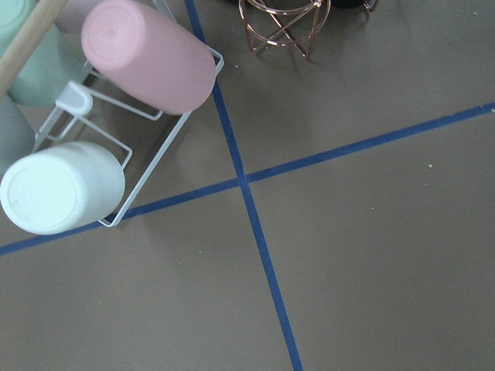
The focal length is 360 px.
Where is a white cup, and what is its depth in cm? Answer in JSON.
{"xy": [64, 187], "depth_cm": 24.2}
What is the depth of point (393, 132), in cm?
38.4
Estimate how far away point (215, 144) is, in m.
0.40
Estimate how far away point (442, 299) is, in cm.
37.6
